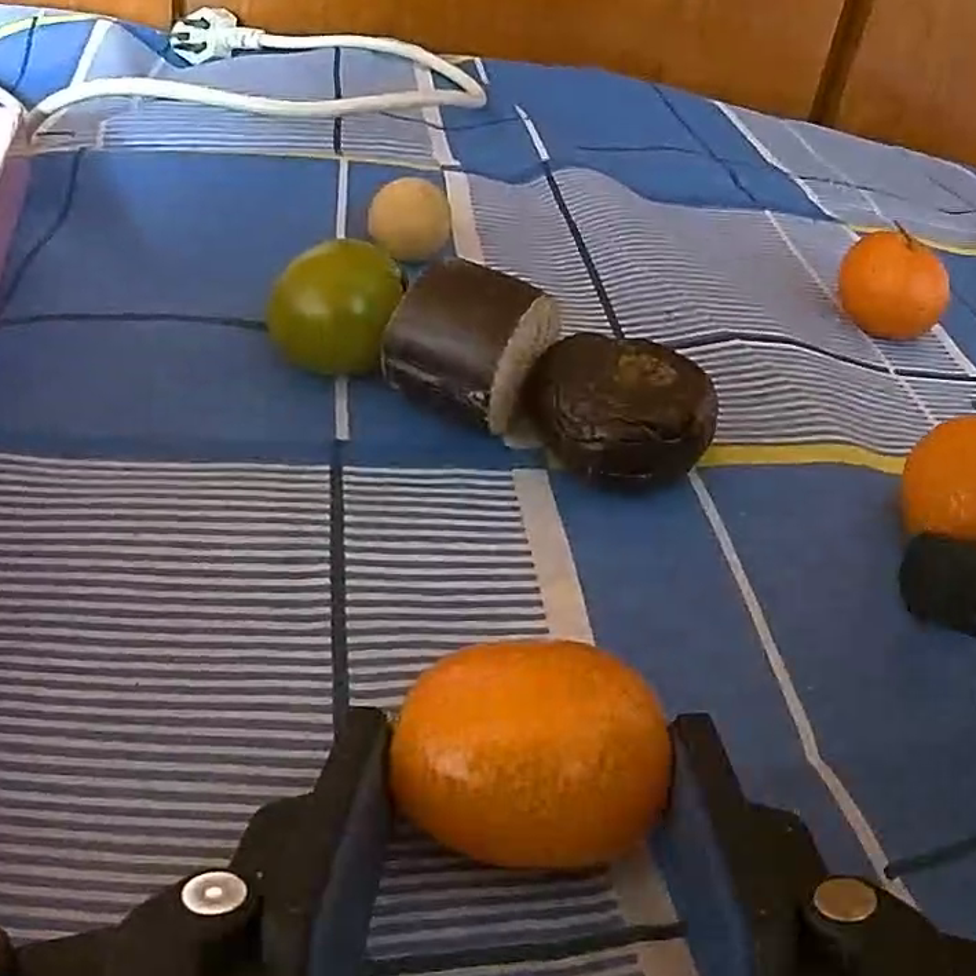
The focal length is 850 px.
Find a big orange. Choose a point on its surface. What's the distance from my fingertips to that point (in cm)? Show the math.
Where the fingertips would meet: pixel (518, 731), depth ≈ 13.1 cm
Big orange: pixel (527, 749), depth ≈ 10.4 cm
Ahead = object depth - fingertip depth = 10.4 - 13.1 = -2.7 cm
Right of the fingertips ≈ 0.1 cm
Down from the fingertips ≈ -0.5 cm
Total distance = sqrt(ahead^2 + right^2 + down^2) = sqrt((-2.7)^2 + 0.1^2 + (-0.5)^2) = 2.7 cm
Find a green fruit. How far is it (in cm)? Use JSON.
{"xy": [336, 296], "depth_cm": 18.1}
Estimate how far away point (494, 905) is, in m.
0.11
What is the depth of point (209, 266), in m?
0.22
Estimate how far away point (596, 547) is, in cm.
16.9
